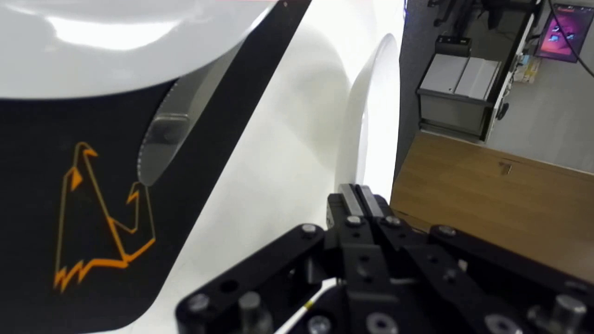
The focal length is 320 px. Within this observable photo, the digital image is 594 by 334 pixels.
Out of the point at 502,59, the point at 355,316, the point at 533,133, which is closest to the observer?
the point at 355,316

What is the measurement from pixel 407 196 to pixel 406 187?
0.113 m

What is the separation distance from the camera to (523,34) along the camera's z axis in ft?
9.083

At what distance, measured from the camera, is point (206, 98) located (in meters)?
0.161

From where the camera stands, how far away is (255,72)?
18.5 cm

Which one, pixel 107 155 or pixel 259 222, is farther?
pixel 259 222

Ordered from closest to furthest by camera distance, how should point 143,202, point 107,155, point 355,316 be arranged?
point 355,316 < point 107,155 < point 143,202

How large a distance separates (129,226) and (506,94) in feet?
11.723

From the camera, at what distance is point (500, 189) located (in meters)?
3.196

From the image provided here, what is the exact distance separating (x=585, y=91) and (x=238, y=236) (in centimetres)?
422.9

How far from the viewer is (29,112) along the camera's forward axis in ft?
0.342

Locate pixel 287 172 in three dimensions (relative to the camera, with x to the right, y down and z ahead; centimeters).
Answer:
(-0.4, 0.5, 25.1)

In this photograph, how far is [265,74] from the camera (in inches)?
7.54

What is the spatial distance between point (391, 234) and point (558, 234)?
3.696 m

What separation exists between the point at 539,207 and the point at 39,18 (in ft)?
12.520

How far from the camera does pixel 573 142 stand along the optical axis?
307.6 centimetres

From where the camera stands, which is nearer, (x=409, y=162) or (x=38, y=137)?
(x=38, y=137)

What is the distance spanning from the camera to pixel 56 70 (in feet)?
0.282

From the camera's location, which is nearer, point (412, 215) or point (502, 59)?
point (502, 59)

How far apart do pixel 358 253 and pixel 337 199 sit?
0.064 metres

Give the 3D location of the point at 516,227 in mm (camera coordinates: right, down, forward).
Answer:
(2140, 579, 3031)

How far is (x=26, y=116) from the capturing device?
0.104 meters

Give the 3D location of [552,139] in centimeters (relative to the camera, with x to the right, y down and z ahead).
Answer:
(258.7, -26.9, 315.5)
